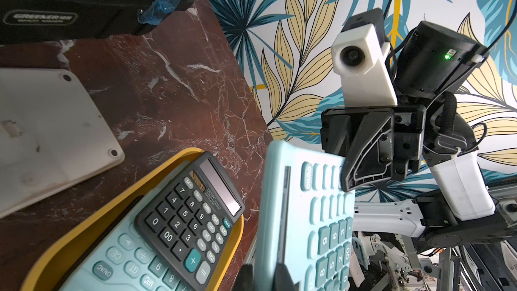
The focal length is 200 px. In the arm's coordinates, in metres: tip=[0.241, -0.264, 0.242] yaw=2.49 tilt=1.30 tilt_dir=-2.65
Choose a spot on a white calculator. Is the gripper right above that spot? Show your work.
White calculator: pixel (112, 278)
Going straight down, the gripper lands at: (98, 286)
Offset right in the picture: about 0.010 m
Offset up in the picture: about 0.006 m
Picture right, in the arm's axes = (cos(yaw), sin(yaw)) = (cos(2.49), sin(2.49)) = (-0.795, 0.606)
Picture up, in the arm's axes = (-sin(yaw), cos(yaw)) = (-0.606, -0.795)
Move = offset right * picture right + offset up * picture up = 0.010 * (-0.795, 0.606) + 0.006 * (-0.606, -0.795) = (-0.012, 0.001) m
Goal = tip + move = (0.241, -0.264) + (-0.012, 0.001) = (0.229, -0.263) m
Length of the move = sqrt((-0.012)^2 + 0.001^2) = 0.012 m
Lined up (within 0.02 m)? 0.012 < 0.02, so yes
